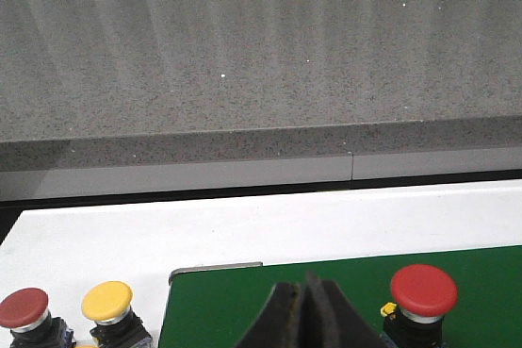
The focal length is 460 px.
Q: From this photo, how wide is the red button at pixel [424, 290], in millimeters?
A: 39 mm
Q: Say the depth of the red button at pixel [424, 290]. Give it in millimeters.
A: 282 mm
